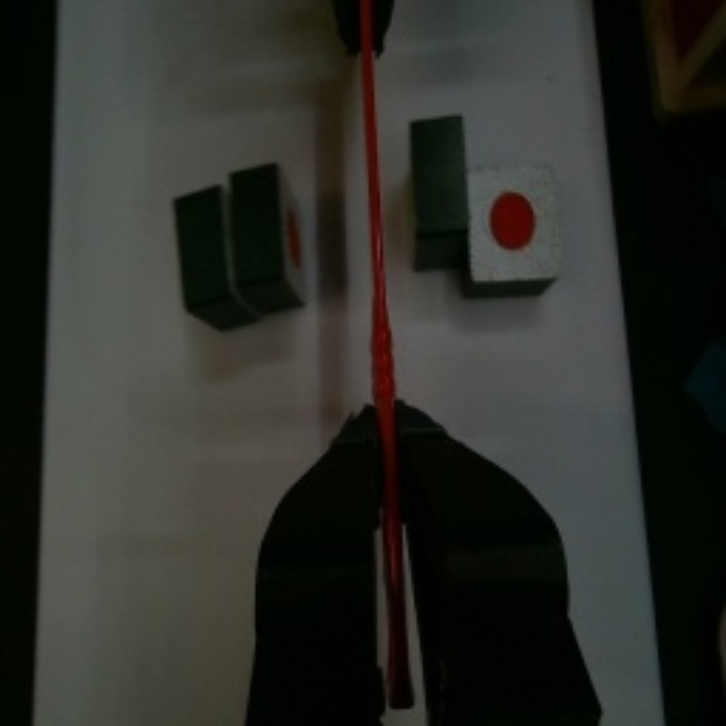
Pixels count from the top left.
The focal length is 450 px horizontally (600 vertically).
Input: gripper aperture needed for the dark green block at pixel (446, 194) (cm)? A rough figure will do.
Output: My estimate is 2 cm.
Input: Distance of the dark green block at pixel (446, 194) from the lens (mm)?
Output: 182 mm, roughly.
